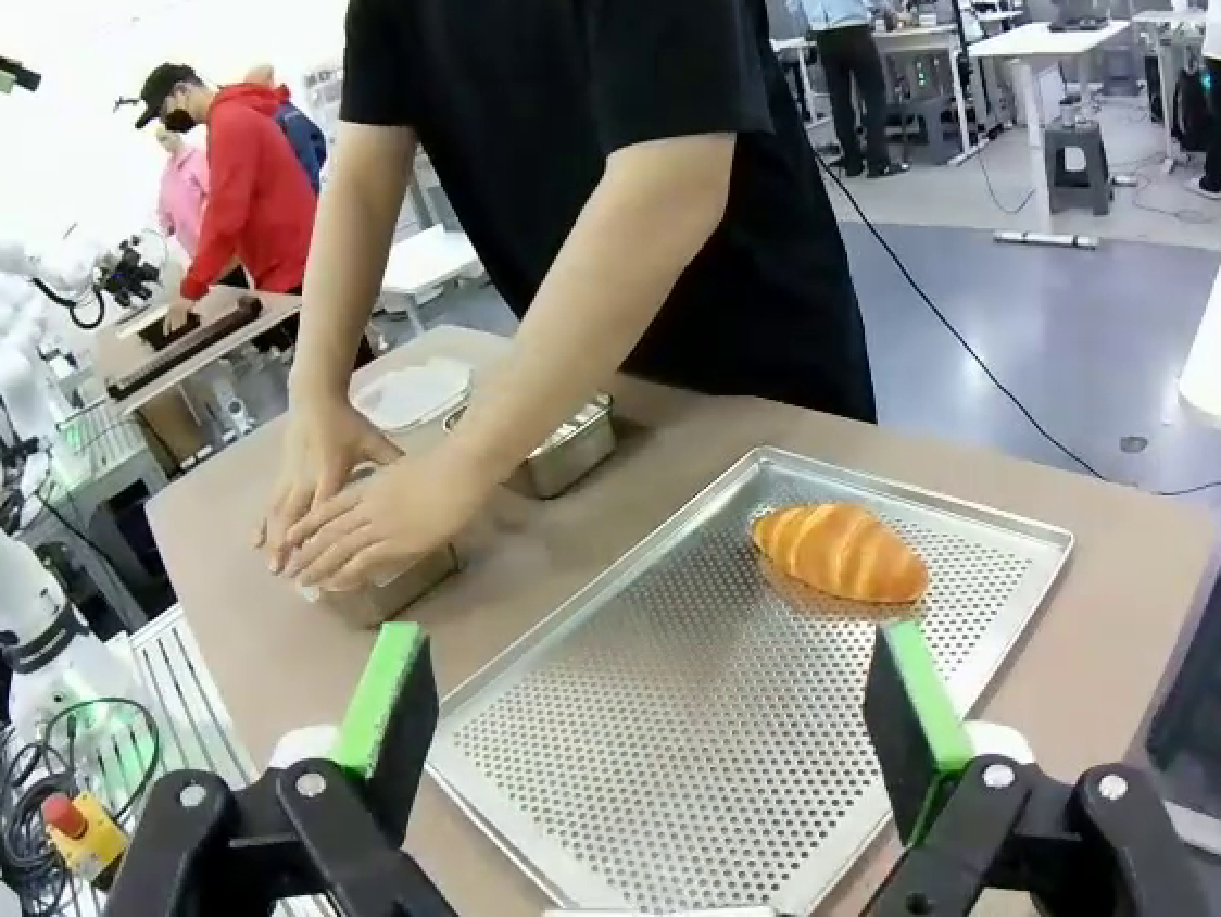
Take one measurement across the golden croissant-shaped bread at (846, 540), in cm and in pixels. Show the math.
Physical size: about 6.2 cm
Endpoints: (822, 589), (862, 510)
Apparent size = sqrt((862 - 822)^2 + (589 - 510)^2) = 89 px
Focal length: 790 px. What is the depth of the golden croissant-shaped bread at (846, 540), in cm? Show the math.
Distance from the camera = focal length * physical size / apparent size = 790 * 6.2 / 89 = 55.0 cm
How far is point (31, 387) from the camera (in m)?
1.463
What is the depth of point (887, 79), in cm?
449.6
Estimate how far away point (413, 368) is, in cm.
115.6
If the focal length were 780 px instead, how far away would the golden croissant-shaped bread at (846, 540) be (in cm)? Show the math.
Distance from the camera = focal length * physical size / apparent size = 780 * 6.2 / 89 = 54.3 cm
